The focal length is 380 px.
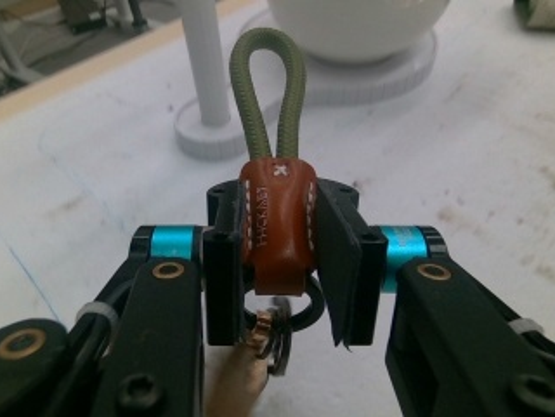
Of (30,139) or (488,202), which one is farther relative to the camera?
(30,139)

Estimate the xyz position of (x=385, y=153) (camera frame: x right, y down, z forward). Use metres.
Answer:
(0.070, -0.036, 0.252)

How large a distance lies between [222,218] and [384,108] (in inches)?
9.04

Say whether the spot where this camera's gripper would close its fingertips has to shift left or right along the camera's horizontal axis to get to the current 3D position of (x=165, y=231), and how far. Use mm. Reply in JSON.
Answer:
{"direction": "left", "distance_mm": 27}

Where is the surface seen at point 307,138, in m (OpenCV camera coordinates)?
(0.020, -0.049, 0.263)

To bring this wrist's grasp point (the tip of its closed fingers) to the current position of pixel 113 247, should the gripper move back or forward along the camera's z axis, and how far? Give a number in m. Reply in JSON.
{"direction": "forward", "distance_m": 0.089}

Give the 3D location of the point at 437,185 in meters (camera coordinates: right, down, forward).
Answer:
(0.095, -0.014, 0.234)

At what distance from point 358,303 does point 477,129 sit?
0.760 feet

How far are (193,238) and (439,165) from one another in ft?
0.653

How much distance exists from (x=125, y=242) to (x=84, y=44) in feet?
6.054

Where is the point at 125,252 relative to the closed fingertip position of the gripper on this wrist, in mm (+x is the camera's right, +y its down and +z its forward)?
(-84, 17, 87)

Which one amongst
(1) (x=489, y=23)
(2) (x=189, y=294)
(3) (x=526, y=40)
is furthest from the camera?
(1) (x=489, y=23)

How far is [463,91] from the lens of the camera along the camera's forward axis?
0.298m

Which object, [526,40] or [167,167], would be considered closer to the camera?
[167,167]

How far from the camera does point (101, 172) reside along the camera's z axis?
0.243 m

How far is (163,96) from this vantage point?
301 millimetres

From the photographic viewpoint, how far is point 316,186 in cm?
11.6

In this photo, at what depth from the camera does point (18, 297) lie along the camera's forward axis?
0.598ft

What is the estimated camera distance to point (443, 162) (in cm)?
24.6

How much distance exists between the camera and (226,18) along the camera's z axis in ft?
1.232

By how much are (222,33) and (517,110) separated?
251mm

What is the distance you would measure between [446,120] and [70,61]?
1.740 metres

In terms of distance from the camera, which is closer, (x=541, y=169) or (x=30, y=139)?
(x=541, y=169)

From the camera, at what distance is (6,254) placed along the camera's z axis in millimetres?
200

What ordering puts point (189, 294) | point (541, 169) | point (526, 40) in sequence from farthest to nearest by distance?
point (526, 40)
point (541, 169)
point (189, 294)

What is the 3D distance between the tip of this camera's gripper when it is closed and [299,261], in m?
0.018

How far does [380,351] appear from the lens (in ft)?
0.550
